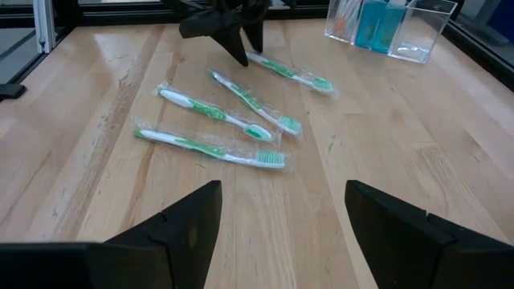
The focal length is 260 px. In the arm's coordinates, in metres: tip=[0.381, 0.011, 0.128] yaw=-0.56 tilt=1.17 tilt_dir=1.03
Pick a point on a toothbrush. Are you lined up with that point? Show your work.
Toothbrush: at (182, 100)
Where the gripper would land if lowered straight down: below the picture
Gap right in the picture ~ -0.115 m
Gap up in the picture ~ 0.219 m
Picture right, in the arm's axes = (cos(yaw), sin(yaw)) = (cos(-0.56), sin(-0.56)) = (0.847, -0.531)
Picture up, in the arm's axes = (-sin(yaw), cos(yaw)) = (0.531, 0.847)
Move = gap right * picture right + gap up * picture up = -0.115 * (0.847, -0.531) + 0.219 * (0.531, 0.847) = (0.019, 0.247) m
Goal = tip + move = (0.381, 0.011) + (0.019, 0.247) = (0.400, 0.258) m
Length of the move = sqrt(0.019**2 + 0.247**2) = 0.248 m
Lined up (within 0.02 m)? 0.248 >= 0.02, so no
